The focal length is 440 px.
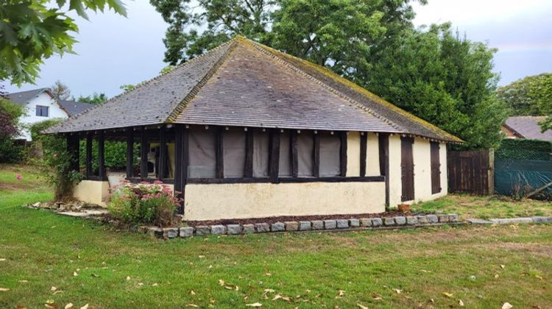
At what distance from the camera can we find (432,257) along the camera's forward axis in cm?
721

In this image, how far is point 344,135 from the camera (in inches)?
458

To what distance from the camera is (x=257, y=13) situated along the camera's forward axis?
1033 inches

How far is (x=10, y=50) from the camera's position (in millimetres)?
3195

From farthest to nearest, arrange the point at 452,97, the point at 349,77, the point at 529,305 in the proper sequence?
the point at 349,77 > the point at 452,97 > the point at 529,305

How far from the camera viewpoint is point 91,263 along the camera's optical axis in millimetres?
6398

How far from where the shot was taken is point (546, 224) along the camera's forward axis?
1112 cm

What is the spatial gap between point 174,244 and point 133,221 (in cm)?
172

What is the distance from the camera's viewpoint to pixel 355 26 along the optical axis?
69.5 feet

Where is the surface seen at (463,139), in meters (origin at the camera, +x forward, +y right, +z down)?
(20.25, 8.63, -0.69)

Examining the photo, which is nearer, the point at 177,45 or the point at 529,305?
the point at 529,305

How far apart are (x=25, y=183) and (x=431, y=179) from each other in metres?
19.1

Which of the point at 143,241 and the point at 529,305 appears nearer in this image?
the point at 529,305

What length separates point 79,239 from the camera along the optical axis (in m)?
8.24

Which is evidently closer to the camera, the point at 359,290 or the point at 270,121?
the point at 359,290

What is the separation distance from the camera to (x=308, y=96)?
1252 cm

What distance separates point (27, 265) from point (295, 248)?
416cm

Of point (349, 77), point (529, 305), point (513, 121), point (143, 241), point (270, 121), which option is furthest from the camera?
point (513, 121)

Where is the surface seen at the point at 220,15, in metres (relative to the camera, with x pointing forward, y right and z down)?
(26.52, -3.35, -8.41)

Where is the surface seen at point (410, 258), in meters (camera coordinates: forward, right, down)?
(7.13, 2.18, 1.69)

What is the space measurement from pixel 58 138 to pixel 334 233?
9.41 m

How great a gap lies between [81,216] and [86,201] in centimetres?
245

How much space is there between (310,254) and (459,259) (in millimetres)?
2414
